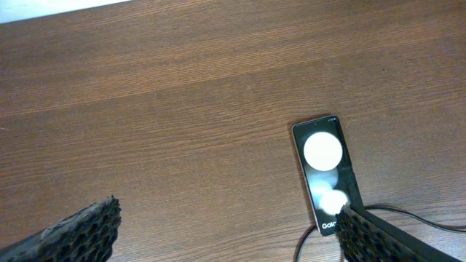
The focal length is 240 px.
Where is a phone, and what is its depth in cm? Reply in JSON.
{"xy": [317, 134], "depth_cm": 34.4}
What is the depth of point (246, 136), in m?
0.354
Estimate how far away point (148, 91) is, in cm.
35.9
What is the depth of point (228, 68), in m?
0.360
